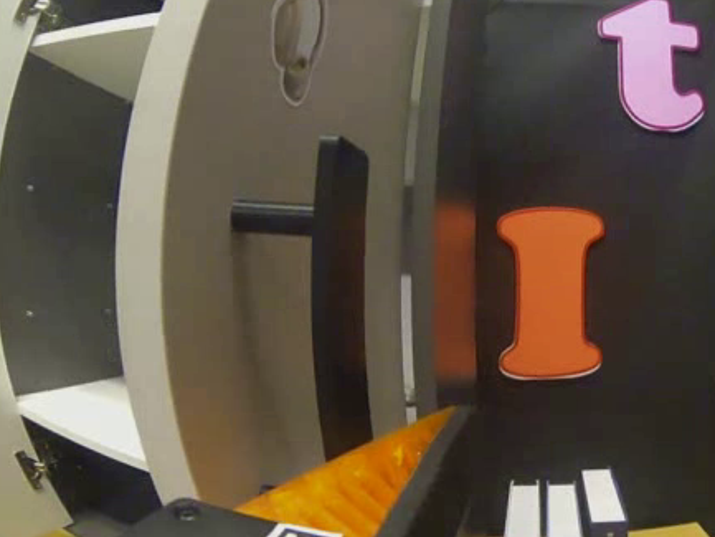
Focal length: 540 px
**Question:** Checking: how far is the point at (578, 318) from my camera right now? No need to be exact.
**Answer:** ~74 cm

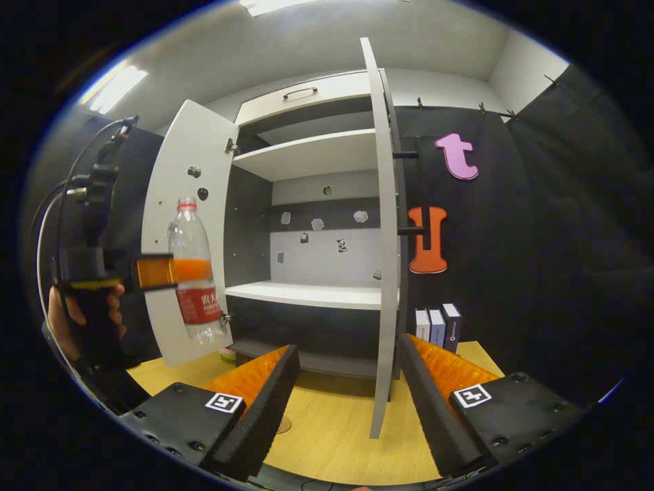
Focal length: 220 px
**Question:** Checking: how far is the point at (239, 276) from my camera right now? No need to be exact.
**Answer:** ~68 cm

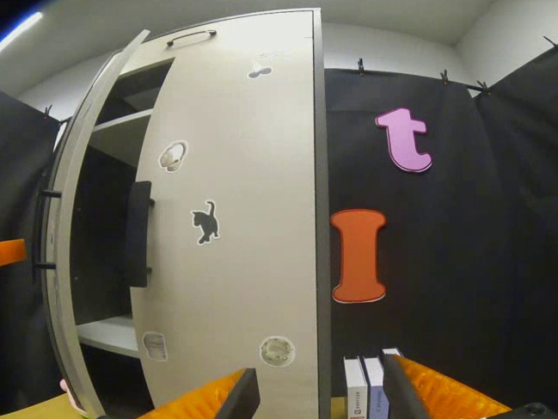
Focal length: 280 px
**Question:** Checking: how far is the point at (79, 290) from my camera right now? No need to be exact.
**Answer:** ~46 cm

